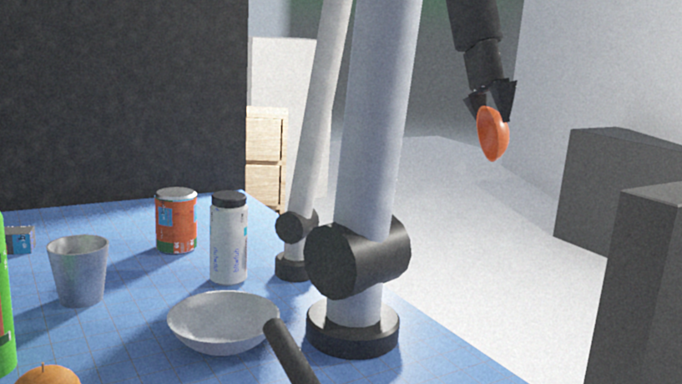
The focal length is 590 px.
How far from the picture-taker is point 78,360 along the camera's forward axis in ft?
2.405

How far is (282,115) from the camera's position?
2041mm

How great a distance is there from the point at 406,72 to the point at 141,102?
83.1 cm

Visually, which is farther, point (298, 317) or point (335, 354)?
point (298, 317)

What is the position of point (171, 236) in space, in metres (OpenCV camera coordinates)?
(-0.305, 0.080, 1.062)

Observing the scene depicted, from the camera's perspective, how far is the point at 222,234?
3.061 feet

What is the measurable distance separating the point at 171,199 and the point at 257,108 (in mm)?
1127

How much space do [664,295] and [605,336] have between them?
0.551ft

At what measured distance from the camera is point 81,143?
1291 millimetres

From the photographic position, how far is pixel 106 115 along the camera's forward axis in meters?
1.303

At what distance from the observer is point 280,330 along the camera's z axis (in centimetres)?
55.0

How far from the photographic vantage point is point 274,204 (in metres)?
2.113

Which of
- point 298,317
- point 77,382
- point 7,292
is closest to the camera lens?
point 77,382

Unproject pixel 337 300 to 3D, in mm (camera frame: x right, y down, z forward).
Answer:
(-4, 145, 782)

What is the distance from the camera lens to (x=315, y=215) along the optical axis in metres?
1.003

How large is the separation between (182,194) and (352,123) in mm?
468
